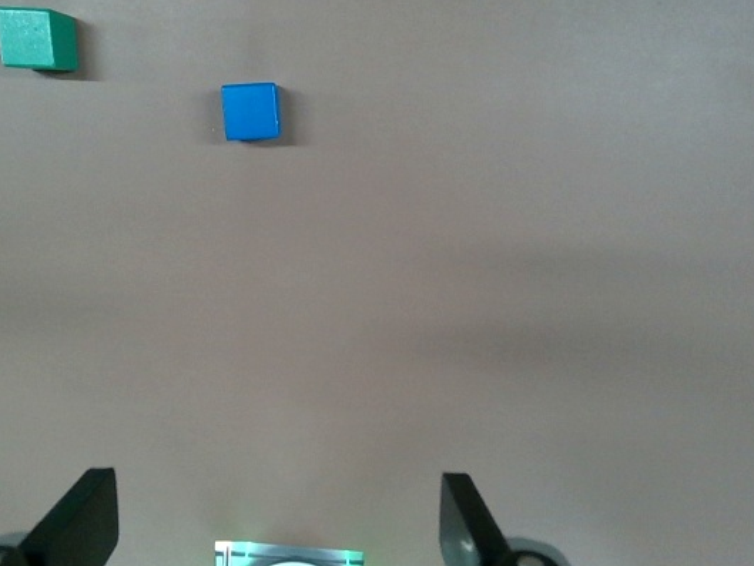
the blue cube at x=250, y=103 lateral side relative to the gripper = left
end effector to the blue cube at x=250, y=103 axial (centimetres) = 35.8
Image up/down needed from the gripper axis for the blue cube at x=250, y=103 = up
